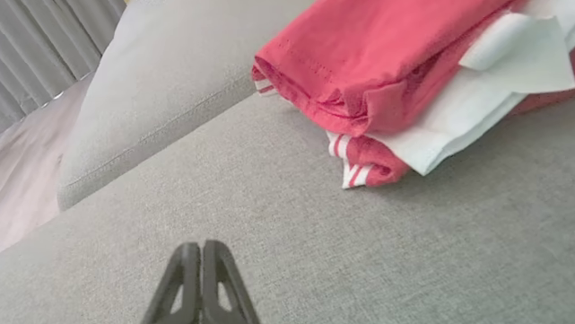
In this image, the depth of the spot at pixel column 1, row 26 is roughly 128.7 in.
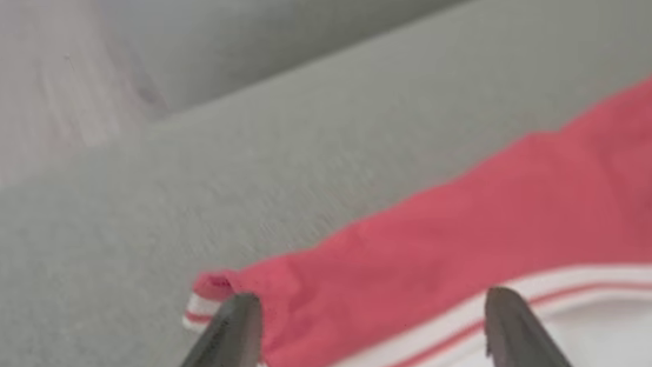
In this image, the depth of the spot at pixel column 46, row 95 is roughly 40.7 in.
